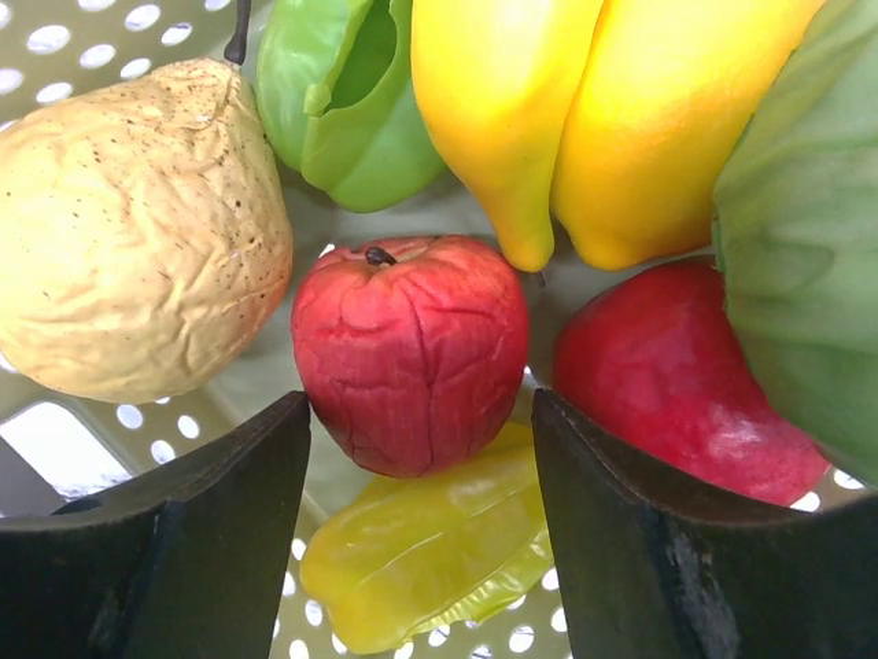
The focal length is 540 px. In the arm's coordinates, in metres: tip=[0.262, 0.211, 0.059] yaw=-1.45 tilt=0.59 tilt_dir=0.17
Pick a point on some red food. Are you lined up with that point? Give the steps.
Red food: at (409, 349)
Spot straight below the gripper: (420, 403)
Gap right in the image: about 0.000 m
Gap up in the image: about 0.023 m
Image right, in the arm's axes = (cos(yaw), sin(yaw)) = (cos(-1.45), sin(-1.45)) = (0.121, -0.993)
Image up, in the arm's axes = (-sin(yaw), cos(yaw)) = (0.993, 0.121)
Move = gap right * image right + gap up * image up = 0.000 * (0.121, -0.993) + 0.023 * (0.993, 0.121) = (0.023, 0.003) m
Goal = tip + move = (0.262, 0.211) + (0.023, 0.003) = (0.285, 0.214) m
Length of the move = sqrt(0.023^2 + 0.003^2) = 0.023 m
Lined up (within 0.02 m)? 0.023 >= 0.02, so no
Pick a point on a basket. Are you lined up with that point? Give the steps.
Basket: at (162, 429)
Spot straight below the gripper: (420, 403)
Gap right in the image: about -0.079 m
Gap up in the image: about -0.012 m
Image right, in the arm's axes = (cos(yaw), sin(yaw)) = (cos(-1.45), sin(-1.45)) = (0.121, -0.993)
Image up, in the arm's axes = (-sin(yaw), cos(yaw)) = (0.993, 0.121)
Move = gap right * image right + gap up * image up = -0.079 * (0.121, -0.993) + (-0.012) * (0.993, 0.121) = (-0.021, 0.077) m
Goal = tip + move = (0.262, 0.211) + (-0.021, 0.077) = (0.241, 0.288) m
Length of the move = sqrt((-0.021)^2 + 0.077^2) = 0.080 m
Lined up (within 0.02 m)? 0.080 >= 0.02, so no
